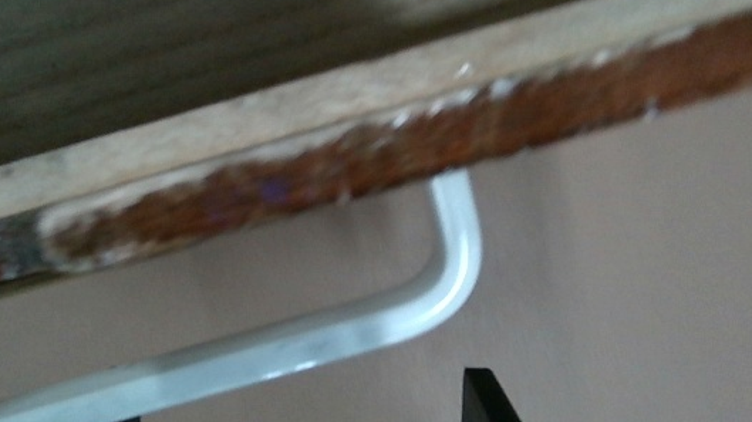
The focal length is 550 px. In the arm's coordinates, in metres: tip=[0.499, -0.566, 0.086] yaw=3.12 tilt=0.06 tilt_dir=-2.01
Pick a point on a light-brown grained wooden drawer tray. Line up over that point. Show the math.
Light-brown grained wooden drawer tray: at (233, 0)
Going straight down, the gripper lands at: (309, 313)
Gap right in the picture ≈ -0.028 m
Gap up in the picture ≈ 0.140 m
Picture right, in the arm's axes = (cos(yaw), sin(yaw)) = (cos(3.12), sin(3.12)) = (-1.000, 0.022)
Picture up, in the arm's axes = (-sin(yaw), cos(yaw)) = (-0.022, -1.000)
Move = gap right × picture right + gap up × picture up = -0.028 × (-1.000, 0.022) + 0.140 × (-0.022, -1.000) = (0.025, -0.141) m
Goal = tip + move = (0.499, -0.566) + (0.025, -0.141) = (0.524, -0.707) m
Length of the move = √(0.025² + (-0.141)²) = 0.143 m
Lined up before the move (within 0.02 m)? 0.143 ≥ 0.02, so no
